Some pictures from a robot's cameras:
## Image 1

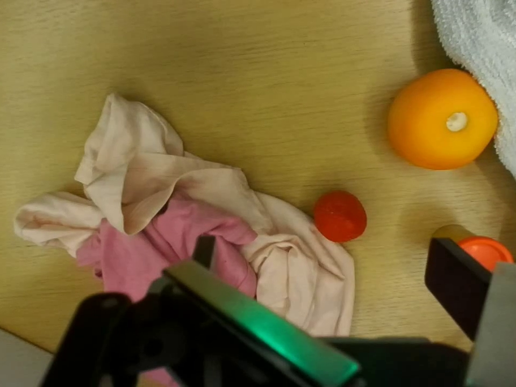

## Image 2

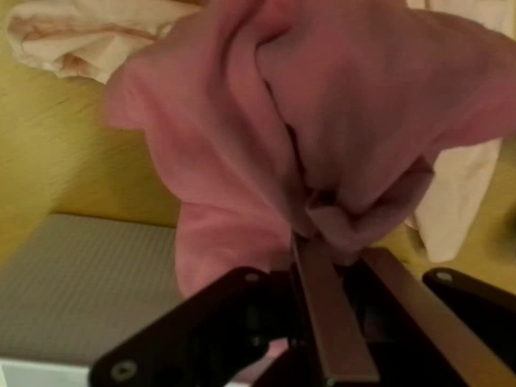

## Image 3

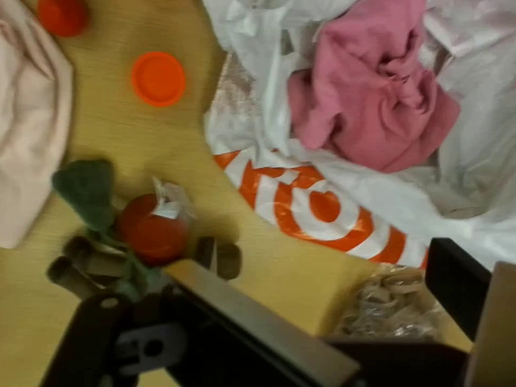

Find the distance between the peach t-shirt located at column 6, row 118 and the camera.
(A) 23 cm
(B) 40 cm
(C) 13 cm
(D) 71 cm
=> (B)
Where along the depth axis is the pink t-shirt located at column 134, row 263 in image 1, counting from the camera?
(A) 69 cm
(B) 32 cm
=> (B)
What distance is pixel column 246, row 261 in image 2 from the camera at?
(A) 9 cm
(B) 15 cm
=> (B)
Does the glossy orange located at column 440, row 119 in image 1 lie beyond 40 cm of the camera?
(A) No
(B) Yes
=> (A)
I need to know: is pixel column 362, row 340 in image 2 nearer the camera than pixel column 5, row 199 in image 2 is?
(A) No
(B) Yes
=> (B)
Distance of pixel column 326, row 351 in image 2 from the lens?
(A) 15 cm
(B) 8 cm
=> (B)
